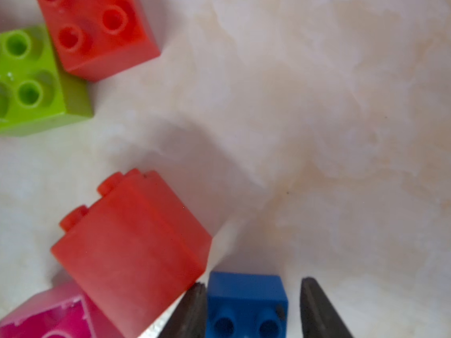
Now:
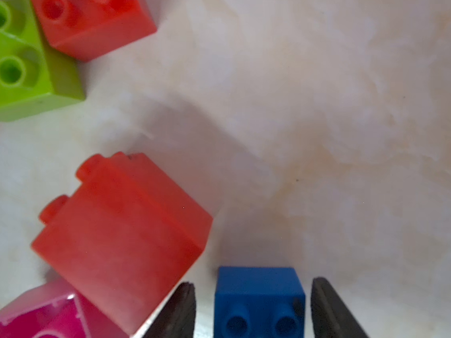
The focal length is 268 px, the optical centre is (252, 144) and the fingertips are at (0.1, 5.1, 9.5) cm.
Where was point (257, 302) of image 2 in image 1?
[243, 305]
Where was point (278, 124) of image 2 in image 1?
[271, 141]
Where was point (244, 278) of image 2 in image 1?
[233, 283]
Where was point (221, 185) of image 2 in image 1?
[217, 197]
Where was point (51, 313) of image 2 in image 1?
[58, 316]
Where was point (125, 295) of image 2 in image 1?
[129, 304]
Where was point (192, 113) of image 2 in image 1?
[194, 130]
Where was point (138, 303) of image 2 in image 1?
[140, 312]
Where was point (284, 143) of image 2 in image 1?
[276, 159]
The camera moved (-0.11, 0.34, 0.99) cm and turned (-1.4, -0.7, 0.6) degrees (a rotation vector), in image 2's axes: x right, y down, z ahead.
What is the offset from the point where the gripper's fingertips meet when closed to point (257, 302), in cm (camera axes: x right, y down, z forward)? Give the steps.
Same point in image 1: (243, 305)
Lens distortion: small
Without the rotation = (243, 305) rotated by (1.4, 0.7, -0.6) degrees = (248, 296)
Shift in x = 248 - 257 = -9 px, too small to triangulate
Estimated depth ≈ 8.9 cm
Right of the camera ≈ 0.2 cm
Down from the camera ≈ 4.9 cm
Offset = (right, down, depth) - fingertips = (0.2, 4.9, 8.9) - (0.1, 5.1, 9.5) = (0.1, -0.2, -0.6) cm
Between the fingers? yes
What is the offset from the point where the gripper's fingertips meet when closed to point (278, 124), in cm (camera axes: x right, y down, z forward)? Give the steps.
Same point in image 1: (271, 141)
Lens distortion: small, but non-square pixels can throw off triangulation
Estimated depth ≈ 11.3 cm
Right of the camera = (x - centre x) * depth / focal length = (278 - 252) * 11.3 / 268 = 1.1 cm
Down from the camera = (y - centre y) * depth / focal length = (124 - 144) * 11.3 / 268 = -0.8 cm
Offset = (right, down, depth) - fingertips = (1.1, -0.8, 11.3) - (0.1, 5.1, 9.5) = (1.0, -5.9, 1.8) cm
Between the fingers? no
